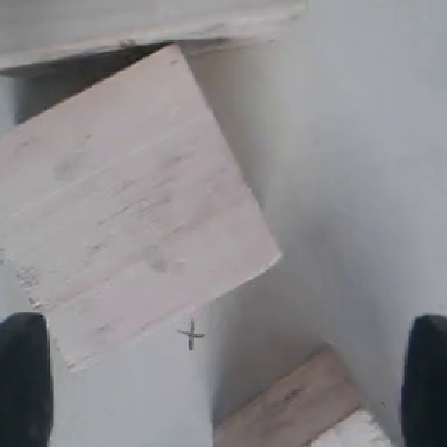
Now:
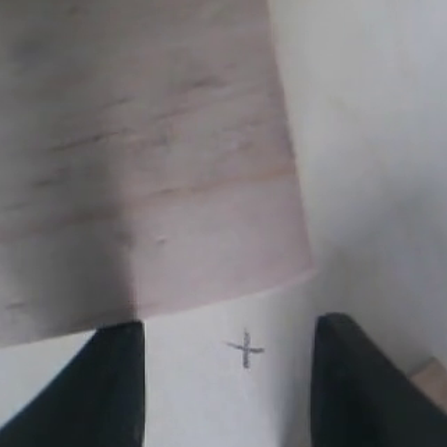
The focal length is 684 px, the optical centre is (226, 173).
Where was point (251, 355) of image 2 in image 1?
[194, 340]
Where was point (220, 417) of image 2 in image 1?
[168, 386]
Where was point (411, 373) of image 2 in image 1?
[311, 356]
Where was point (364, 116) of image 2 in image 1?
[285, 166]
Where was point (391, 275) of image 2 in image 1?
[300, 282]
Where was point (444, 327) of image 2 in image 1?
[336, 322]
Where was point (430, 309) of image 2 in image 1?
[327, 309]
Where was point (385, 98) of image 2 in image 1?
[300, 153]
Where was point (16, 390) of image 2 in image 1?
hidden
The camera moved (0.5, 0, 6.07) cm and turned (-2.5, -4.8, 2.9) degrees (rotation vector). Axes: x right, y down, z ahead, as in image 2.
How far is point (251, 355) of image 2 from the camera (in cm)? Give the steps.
Match in image 1: (194, 340)
Lens distortion: small
Without the rotation = (194, 340) rotated by (2.5, 4.8, -2.9) degrees = (259, 309)
Parallax in y = 309 - 355 = -46 px
Pixels from centre = 309 - 173 = 136 px
Depth = (focal length · move down - pixels from centre · move ahead) / parallax = (684 · 0 - 136 · 6.07) / (-46) = (0 - 825.52) / (-46) = -825.52 / (-46) = 17.9 cm
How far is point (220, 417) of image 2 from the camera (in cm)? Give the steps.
Match in image 1: (168, 386)
Lens distortion: small
Without the rotation = (168, 386) rotated by (2.5, 4.8, -2.9) degrees = (236, 354)
Parallax in y = 354 - 417 = -63 px
Pixels from centre = 354 - 173 = 181 px
Depth = (focal length · move down - pixels from centre · move ahead) / parallax = (684 · 0 - 181 · 6.07) / (-63) = (0 - 1098.67) / (-63) = -1098.67 / (-63) = 17.4 cm
